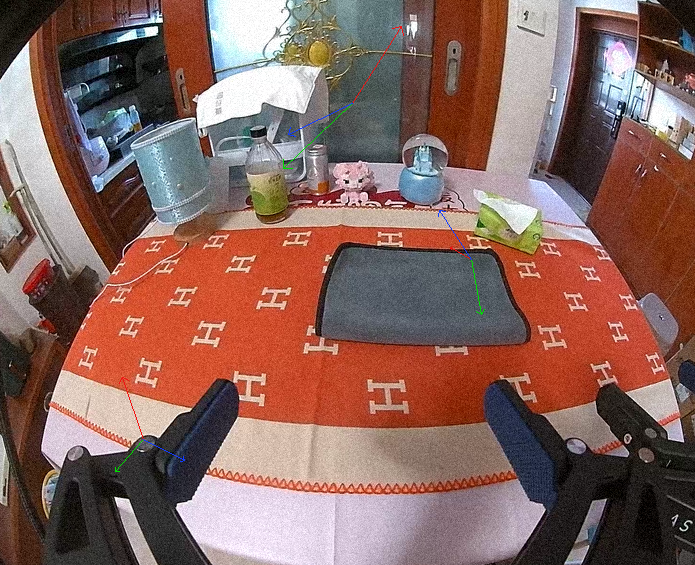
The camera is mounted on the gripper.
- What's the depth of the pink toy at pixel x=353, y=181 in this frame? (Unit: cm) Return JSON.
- {"answer_cm": 61.2}
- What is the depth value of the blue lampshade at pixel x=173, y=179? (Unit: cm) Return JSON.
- {"answer_cm": 44.6}
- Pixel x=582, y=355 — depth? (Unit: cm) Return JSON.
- {"answer_cm": 34.0}
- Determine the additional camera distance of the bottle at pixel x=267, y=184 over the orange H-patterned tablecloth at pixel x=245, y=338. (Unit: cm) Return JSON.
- {"answer_cm": 12.6}
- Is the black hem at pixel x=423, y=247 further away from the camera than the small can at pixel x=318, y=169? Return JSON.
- {"answer": false}
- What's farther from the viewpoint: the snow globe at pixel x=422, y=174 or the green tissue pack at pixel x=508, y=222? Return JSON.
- {"answer": "snow globe"}
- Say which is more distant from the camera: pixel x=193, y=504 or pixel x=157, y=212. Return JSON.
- {"answer": "pixel x=157, y=212"}
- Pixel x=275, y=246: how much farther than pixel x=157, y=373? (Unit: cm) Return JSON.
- {"answer_cm": 18.5}
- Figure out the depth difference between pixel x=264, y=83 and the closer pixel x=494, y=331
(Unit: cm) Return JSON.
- {"answer_cm": 16.3}
